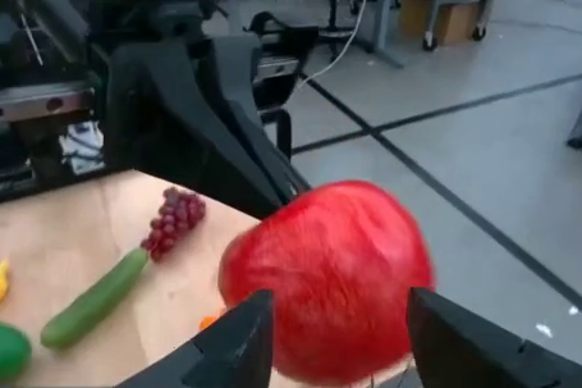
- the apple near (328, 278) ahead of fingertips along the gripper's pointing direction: 2.3 cm
